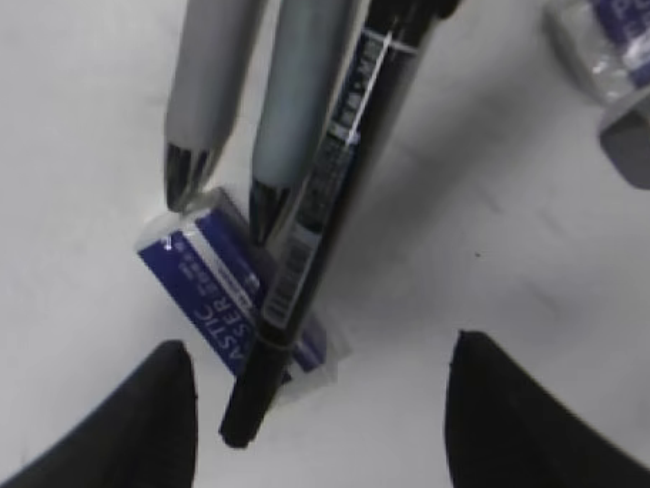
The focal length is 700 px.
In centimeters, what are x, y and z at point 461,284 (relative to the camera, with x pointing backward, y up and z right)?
(-15.4, -0.9, 3.0)

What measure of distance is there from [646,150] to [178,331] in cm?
10.7

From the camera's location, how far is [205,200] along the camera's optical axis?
0.473ft

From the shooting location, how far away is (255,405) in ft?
0.499

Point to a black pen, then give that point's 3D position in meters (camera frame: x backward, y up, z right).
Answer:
[327, 201], at (-0.134, 0.008, 0.000)

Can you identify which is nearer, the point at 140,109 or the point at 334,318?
the point at 140,109

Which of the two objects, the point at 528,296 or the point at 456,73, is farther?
the point at 528,296

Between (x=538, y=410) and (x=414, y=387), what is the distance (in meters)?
0.077

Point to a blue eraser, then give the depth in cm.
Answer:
[235, 296], 14.6 cm

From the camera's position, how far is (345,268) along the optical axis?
0.154 metres

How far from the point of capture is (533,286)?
0.504ft

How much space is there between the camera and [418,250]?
15.1cm

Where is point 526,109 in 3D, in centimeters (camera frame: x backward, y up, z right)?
(-13.6, 2.6, 3.9)

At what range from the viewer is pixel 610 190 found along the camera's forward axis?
14.3 cm

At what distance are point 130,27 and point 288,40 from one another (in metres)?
0.032

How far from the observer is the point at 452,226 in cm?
14.8

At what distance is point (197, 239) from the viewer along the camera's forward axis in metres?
0.142

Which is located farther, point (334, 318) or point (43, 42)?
point (334, 318)

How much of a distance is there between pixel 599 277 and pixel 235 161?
0.082 metres
